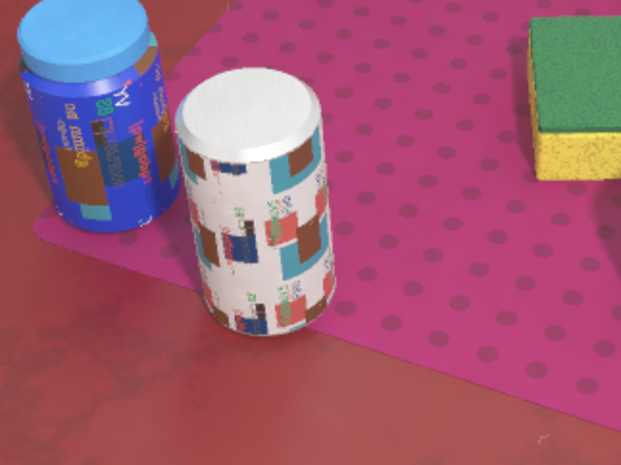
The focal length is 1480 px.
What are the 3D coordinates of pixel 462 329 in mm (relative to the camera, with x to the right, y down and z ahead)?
(75, 48, 729)

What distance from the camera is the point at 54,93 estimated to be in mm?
728

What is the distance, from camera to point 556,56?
32.07 inches

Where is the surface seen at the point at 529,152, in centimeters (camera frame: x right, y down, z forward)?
(12.2, -4.4, 81.9)

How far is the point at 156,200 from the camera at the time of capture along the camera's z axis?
787 millimetres

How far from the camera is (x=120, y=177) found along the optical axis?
76.4cm

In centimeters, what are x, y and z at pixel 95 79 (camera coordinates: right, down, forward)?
(-10.4, -7.4, 72.2)

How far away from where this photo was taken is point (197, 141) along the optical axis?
659mm

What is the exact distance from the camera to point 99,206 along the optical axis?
77.6cm

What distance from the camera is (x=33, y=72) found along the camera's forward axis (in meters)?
0.730

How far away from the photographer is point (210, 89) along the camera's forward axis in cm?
68.3

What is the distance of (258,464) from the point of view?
26.83 inches
